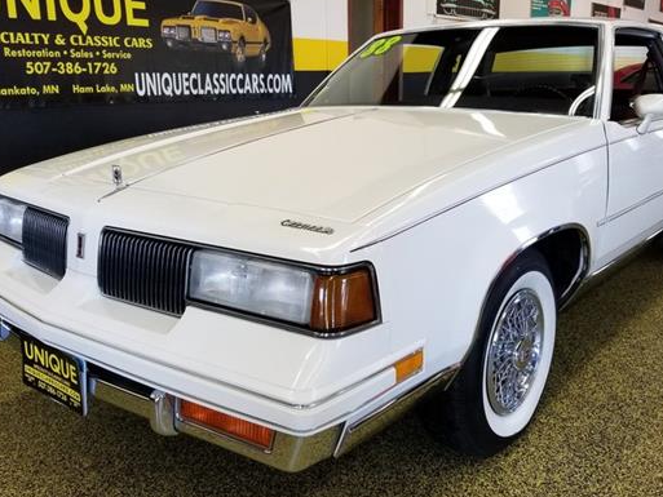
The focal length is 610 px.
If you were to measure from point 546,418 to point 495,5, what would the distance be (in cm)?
769

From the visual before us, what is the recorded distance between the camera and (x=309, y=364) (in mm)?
1192

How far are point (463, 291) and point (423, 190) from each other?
267 millimetres

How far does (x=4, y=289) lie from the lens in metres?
1.72

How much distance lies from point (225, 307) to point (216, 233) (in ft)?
0.55

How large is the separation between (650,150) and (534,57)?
2.11 feet

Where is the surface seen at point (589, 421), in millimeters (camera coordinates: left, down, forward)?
(-898, 601, 2086)

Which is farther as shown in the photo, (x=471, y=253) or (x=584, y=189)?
(x=584, y=189)

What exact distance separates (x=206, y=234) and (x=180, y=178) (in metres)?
0.38

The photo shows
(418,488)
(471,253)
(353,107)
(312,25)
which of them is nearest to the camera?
(471,253)

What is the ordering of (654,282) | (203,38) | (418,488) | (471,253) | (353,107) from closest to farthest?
(471,253)
(418,488)
(353,107)
(654,282)
(203,38)

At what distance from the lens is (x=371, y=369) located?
1.25 meters

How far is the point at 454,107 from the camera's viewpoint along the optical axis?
249 cm

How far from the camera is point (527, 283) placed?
5.99 ft

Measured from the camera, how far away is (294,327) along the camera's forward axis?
1260mm

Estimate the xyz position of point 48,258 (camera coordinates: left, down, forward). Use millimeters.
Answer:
(785, 28, 1710)

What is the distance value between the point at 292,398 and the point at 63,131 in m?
3.94

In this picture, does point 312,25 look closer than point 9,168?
No

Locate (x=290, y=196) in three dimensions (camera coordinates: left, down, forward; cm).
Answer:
(10, -13, 148)

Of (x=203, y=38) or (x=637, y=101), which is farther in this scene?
(x=203, y=38)

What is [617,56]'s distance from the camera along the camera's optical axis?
2.53m

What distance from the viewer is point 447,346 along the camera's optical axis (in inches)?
57.3

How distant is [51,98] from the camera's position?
4.32m
